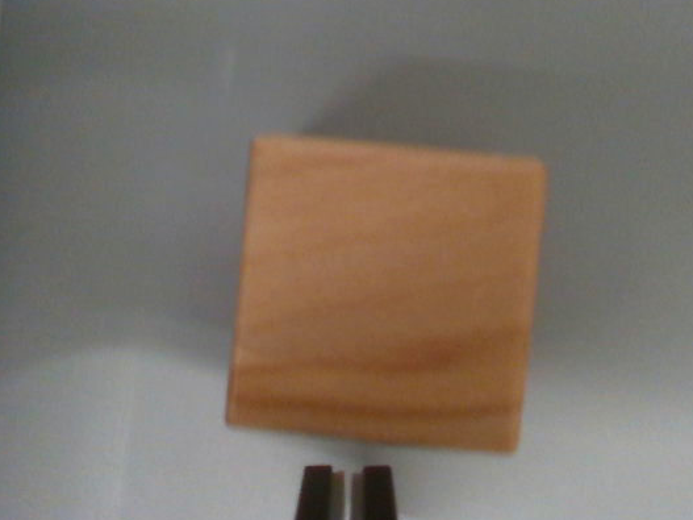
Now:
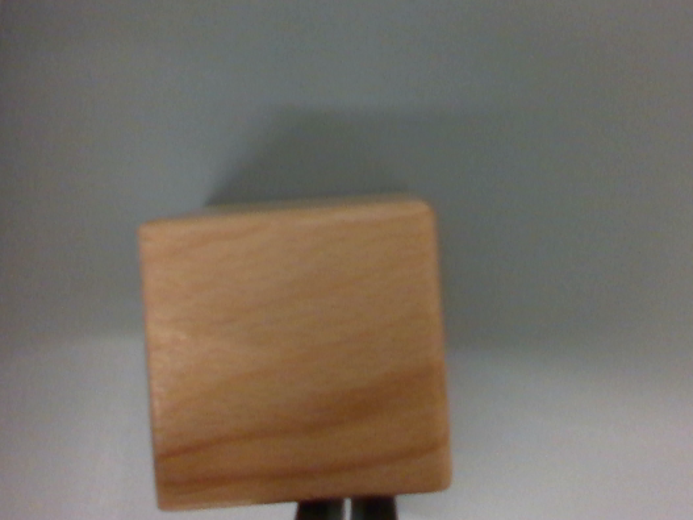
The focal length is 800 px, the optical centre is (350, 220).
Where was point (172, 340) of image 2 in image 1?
moved
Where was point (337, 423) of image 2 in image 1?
moved
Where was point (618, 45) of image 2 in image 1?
out of view
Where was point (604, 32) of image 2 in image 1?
out of view
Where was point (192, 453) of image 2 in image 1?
moved
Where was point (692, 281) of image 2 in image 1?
out of view
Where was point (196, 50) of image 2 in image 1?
out of view
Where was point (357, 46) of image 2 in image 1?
out of view
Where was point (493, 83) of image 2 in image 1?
out of view
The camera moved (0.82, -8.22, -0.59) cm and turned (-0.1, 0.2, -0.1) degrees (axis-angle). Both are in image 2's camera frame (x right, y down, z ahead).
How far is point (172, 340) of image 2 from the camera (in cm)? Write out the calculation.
Same point in image 1: it moved, so can't triangulate
Estimated depth ≈ 11.7 cm
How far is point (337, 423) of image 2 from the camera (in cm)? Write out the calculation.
Same point in image 1: it moved, so can't triangulate
Estimated depth ≈ 11.8 cm
